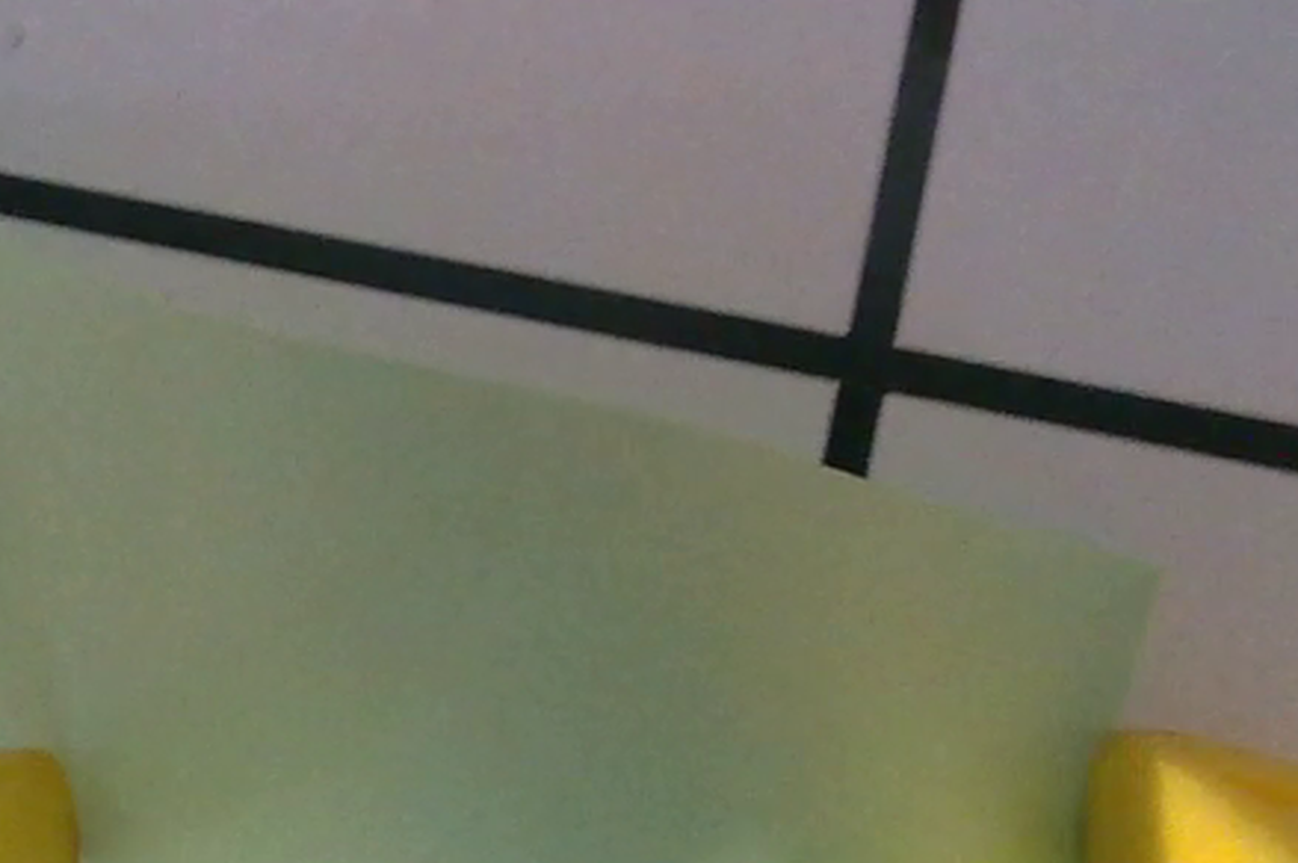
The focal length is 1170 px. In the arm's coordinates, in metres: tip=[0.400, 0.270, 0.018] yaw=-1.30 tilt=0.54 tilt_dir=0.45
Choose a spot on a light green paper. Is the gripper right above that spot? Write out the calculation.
Light green paper: at (501, 731)
Spot straight below the gripper: (575, 789)
Error right in the image: about -0.006 m
Error up in the image: about 0.005 m
Image right, in the arm's axes = (cos(yaw), sin(yaw)) = (cos(-1.30), sin(-1.30)) = (0.267, -0.964)
Image up, in the arm's axes = (-sin(yaw), cos(yaw)) = (0.964, 0.267)
Move = error right * image right + error up * image up = -0.006 * (0.267, -0.964) + 0.005 * (0.964, 0.267) = (0.003, 0.007) m
New position = tip + move = (0.400, 0.270) + (0.003, 0.007) = (0.403, 0.277) m
Length of the move = sqrt(0.003^2 + 0.007^2) = 0.008 m
Lined up (within 0.02 m)? 0.008 < 0.02, so yes
